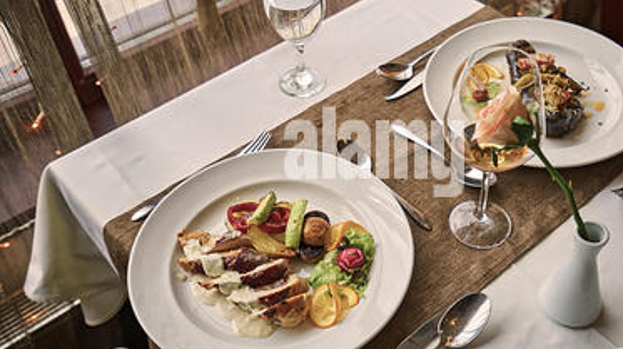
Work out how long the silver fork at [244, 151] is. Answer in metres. The estimated length of the silver fork at [244, 151] is 0.181 m.
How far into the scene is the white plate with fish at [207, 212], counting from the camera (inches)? The depth of the white plate with fish at [207, 212] is 41.3 in.
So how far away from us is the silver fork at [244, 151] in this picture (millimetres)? The camera sees the silver fork at [244, 151] at a depth of 1114 mm.
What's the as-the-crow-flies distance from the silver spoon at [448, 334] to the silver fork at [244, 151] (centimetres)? The silver spoon at [448, 334] and the silver fork at [244, 151] are 32.5 cm apart.
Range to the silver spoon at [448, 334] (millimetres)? Along the camera's viewing axis, the silver spoon at [448, 334] is 945 mm out.
